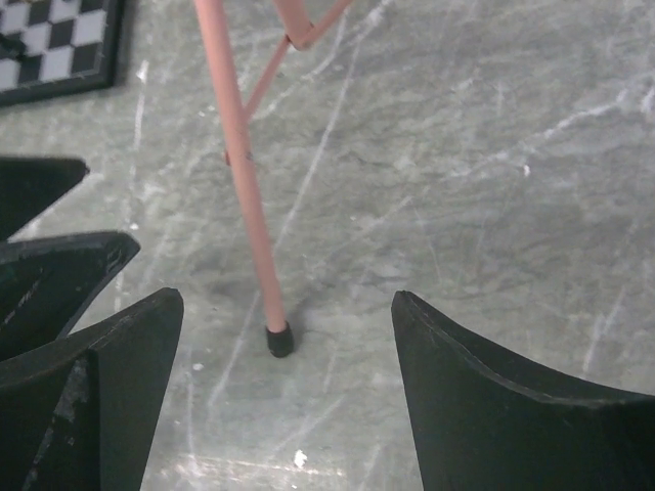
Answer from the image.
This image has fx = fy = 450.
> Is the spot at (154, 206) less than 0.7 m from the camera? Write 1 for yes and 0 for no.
1
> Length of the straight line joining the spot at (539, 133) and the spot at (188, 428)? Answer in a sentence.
Between the spot at (539, 133) and the spot at (188, 428), the distance is 0.347 m.
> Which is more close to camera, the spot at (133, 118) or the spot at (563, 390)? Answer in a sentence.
In this photo, of the spot at (133, 118) and the spot at (563, 390), the one closer to the camera is the spot at (563, 390).
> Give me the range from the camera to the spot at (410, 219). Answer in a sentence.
In camera coordinates, the spot at (410, 219) has a depth of 0.339 m.
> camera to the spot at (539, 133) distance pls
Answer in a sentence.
In this image, the depth of the spot at (539, 133) is roughly 0.331 m.
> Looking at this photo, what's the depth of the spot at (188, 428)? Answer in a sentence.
The camera sees the spot at (188, 428) at a depth of 0.343 m.
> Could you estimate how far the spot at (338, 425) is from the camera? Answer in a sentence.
In camera coordinates, the spot at (338, 425) has a depth of 0.318 m.
